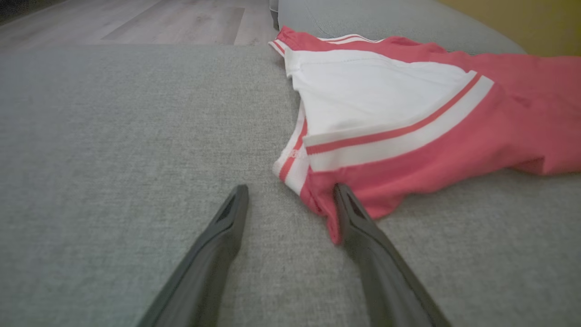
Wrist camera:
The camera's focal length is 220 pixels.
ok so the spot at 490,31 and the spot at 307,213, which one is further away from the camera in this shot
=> the spot at 490,31
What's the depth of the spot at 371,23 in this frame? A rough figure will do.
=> approx. 44 centimeters
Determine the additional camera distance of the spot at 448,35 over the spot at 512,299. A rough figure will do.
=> approx. 38 centimeters
